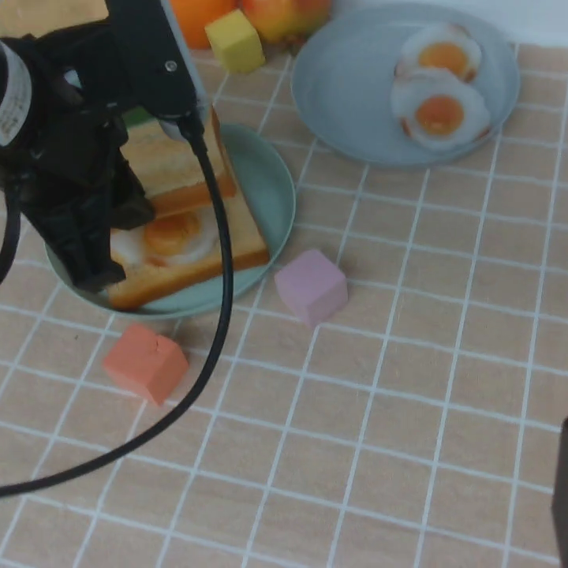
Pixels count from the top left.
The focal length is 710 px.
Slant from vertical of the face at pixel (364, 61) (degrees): 87
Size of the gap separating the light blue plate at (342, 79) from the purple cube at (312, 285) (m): 0.114
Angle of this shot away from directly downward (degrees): 33
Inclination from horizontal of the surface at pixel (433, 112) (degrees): 14
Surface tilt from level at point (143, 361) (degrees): 3
